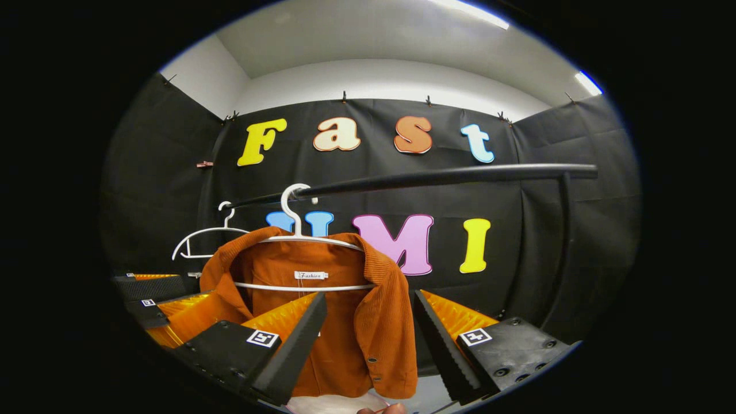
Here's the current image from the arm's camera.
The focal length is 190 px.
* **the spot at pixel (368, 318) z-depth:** 27 centimeters
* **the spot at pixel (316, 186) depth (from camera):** 25 centimeters
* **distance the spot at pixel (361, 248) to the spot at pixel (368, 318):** 14 centimeters
